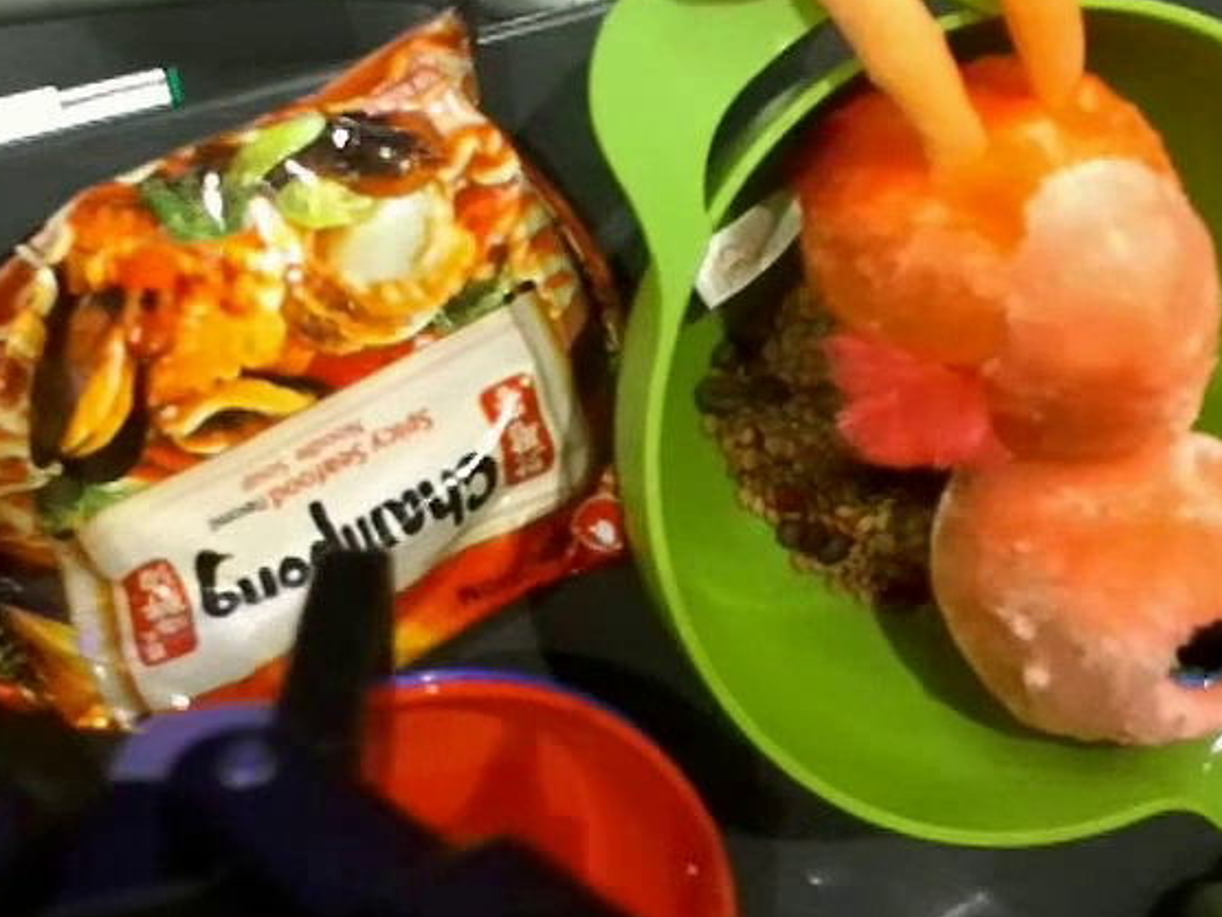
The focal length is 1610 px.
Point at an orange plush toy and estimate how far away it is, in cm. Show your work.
Position in the image: (1009, 262)
Opposite edges: (814, 289), (1184, 201)
Size in the image = sqrt((1184 - 814)^2 + (289 - 201)^2) = 380 px
Actual size: about 7.6 cm
Depth = focal length * actual size / size in the image = 1610 * 7.6 / 380 = 32.2 cm
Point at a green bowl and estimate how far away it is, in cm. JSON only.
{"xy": [845, 685], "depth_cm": 40.2}
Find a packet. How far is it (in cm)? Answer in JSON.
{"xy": [278, 361], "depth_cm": 35.3}
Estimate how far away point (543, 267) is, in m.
0.372
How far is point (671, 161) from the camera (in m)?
0.319
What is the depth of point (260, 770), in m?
0.113
